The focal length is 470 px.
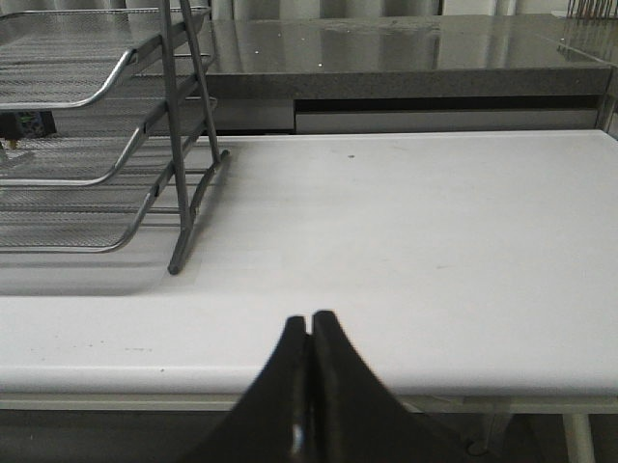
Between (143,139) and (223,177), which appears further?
(223,177)

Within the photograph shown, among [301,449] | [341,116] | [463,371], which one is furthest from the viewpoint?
[341,116]

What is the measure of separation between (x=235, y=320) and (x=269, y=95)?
0.43 meters

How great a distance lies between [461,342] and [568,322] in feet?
0.30

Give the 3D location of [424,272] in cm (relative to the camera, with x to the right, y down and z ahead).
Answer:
(10.6, 4.7, 42.8)

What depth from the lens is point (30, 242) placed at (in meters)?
0.47

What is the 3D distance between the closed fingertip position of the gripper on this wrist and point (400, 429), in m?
0.05

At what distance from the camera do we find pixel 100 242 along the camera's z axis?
396 mm

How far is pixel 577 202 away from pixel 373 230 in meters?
0.24

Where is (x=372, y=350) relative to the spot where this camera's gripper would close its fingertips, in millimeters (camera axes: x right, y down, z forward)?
(45, 64, 233)

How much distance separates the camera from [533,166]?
24.39 inches

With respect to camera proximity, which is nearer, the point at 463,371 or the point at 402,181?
the point at 463,371

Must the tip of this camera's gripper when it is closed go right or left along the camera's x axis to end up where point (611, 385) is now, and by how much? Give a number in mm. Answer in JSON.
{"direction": "right", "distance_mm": 204}

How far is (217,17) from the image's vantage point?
1.21 m

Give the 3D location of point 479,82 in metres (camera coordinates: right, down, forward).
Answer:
(0.249, -0.199, 0.689)

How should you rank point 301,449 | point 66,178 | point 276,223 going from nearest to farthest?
point 301,449
point 66,178
point 276,223

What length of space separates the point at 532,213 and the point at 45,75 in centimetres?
50.4

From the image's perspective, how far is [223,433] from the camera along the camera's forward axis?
6.7 centimetres

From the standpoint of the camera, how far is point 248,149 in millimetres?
686

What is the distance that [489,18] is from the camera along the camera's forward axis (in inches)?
43.55

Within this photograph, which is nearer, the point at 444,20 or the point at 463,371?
the point at 463,371

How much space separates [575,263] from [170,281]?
36.5 cm

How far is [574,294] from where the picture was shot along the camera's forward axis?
15.72 inches

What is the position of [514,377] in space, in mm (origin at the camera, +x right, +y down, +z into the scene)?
(142, 107, 327)

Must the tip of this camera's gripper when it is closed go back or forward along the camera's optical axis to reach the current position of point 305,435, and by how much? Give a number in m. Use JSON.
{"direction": "back", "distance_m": 0.049}

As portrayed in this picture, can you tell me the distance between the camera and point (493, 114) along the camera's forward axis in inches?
28.28

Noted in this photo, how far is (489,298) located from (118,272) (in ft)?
1.07
